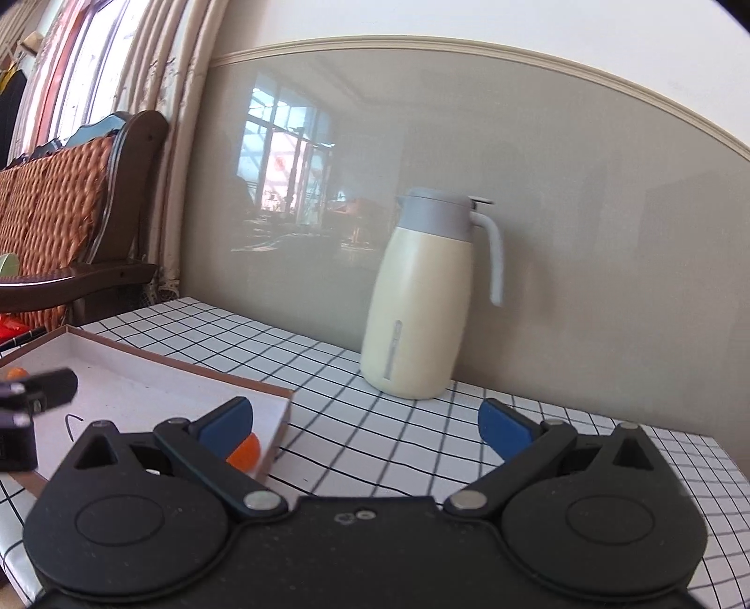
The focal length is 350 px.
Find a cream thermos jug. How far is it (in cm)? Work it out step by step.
Pixel: (417, 314)
Endpoints: (412, 398), (462, 195)
Apparent size = sqrt((462 - 412)^2 + (398 - 195)^2) = 209 px
Real size: about 27.2 cm
Distance from the camera = focal length * real size / apparent size = 350 * 27.2 / 209 = 45.6 cm
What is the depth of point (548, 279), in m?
0.502
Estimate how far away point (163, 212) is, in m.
0.670
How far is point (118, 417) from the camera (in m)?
0.289
